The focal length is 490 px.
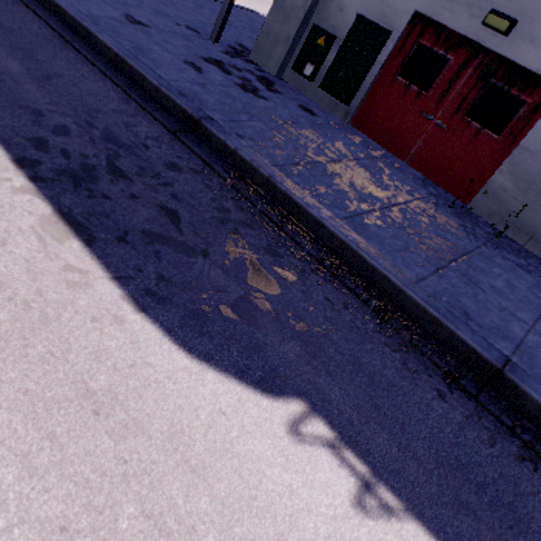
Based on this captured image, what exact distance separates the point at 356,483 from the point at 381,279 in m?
2.83

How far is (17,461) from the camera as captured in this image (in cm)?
259

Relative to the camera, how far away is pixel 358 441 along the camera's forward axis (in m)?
4.05

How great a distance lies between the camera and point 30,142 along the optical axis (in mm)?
5092

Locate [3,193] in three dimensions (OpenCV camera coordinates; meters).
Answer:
(-2.46, -0.71, 4.24)

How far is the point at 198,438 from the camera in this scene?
331 centimetres

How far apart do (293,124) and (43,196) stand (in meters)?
5.66

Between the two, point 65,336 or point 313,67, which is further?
point 313,67

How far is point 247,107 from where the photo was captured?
869cm

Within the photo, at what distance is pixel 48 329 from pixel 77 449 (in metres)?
0.96

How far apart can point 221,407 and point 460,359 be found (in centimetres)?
316

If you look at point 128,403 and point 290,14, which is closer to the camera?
point 128,403

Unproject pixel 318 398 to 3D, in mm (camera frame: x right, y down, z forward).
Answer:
(369, 1064, 4205)

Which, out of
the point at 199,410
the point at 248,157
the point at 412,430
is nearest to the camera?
the point at 199,410

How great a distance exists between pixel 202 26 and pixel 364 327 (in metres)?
10.00

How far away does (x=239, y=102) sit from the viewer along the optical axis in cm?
871

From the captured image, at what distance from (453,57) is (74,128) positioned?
724cm

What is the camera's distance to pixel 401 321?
574 cm

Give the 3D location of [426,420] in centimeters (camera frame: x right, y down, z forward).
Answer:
(137, 135, 469)

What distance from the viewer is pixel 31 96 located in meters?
5.91

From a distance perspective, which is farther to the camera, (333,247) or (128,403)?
(333,247)

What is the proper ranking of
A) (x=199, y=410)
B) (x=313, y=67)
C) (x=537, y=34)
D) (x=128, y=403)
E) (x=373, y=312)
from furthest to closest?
(x=313, y=67) → (x=537, y=34) → (x=373, y=312) → (x=199, y=410) → (x=128, y=403)

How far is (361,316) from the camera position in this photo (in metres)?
5.55
